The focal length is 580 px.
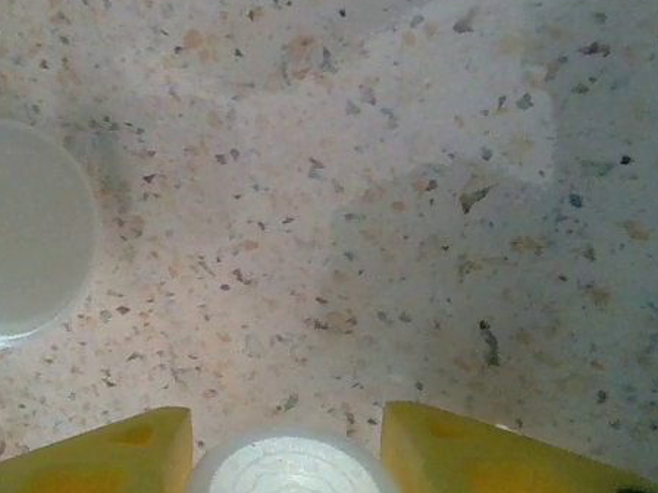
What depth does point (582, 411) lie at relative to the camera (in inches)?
3.65

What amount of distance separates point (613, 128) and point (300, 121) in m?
0.05

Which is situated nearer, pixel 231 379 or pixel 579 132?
pixel 579 132

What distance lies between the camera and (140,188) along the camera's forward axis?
0.381 feet

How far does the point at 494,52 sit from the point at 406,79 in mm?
13

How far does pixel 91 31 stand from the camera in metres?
0.11

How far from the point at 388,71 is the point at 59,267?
66 mm

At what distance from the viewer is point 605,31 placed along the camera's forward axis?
2.99 inches

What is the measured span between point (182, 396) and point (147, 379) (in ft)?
0.03

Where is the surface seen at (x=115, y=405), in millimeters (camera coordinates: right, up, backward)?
(-53, -40, -140)

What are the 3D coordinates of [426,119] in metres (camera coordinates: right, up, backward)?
(0.015, 0.019, -0.089)

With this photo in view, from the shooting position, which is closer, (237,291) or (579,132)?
(579,132)

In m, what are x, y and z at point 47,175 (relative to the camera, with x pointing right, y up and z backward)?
(-0.050, 0.013, -0.097)

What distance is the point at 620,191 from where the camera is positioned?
0.267 ft

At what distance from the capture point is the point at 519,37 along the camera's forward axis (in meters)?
0.08

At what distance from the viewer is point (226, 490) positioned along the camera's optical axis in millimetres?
78

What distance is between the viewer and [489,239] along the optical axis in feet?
0.30

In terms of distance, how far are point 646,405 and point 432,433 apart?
0.03 m

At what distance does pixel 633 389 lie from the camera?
89 millimetres

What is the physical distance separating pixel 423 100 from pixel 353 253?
0.03 m

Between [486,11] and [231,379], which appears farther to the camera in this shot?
[231,379]
